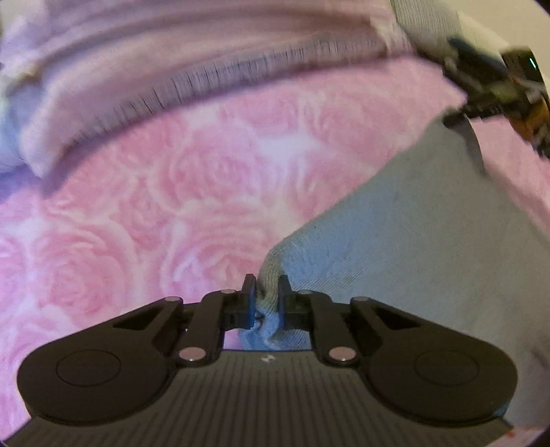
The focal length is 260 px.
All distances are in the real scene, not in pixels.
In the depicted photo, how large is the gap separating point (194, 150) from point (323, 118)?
0.181m

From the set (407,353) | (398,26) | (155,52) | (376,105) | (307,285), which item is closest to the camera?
(407,353)

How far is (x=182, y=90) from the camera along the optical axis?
304 millimetres

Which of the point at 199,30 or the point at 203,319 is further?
the point at 199,30

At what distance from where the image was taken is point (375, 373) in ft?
0.175

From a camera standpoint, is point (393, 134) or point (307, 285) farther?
point (393, 134)

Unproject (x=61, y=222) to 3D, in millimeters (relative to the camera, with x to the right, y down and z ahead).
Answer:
(-230, -4, 206)

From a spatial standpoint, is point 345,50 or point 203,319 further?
point 345,50

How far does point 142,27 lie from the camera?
219 millimetres

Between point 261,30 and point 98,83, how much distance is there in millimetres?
255

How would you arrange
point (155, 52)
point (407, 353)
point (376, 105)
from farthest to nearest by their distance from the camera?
1. point (376, 105)
2. point (155, 52)
3. point (407, 353)

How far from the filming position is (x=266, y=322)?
0.478 ft

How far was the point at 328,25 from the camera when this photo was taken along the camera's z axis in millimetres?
368

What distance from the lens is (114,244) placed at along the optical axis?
204 mm

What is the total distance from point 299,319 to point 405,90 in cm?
52.7

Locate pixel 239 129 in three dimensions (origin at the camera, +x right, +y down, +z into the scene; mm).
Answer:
(-42, -122, 303)

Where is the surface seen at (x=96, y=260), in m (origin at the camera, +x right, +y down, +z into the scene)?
(-0.164, 0.032, 0.193)

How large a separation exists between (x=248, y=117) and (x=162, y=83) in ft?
0.427

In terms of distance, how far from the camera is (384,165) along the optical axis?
0.289 meters

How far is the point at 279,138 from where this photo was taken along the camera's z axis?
0.299 meters

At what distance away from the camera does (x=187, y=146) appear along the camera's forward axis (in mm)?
279

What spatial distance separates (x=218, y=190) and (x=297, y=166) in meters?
0.090

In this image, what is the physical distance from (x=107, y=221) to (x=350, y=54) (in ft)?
1.807
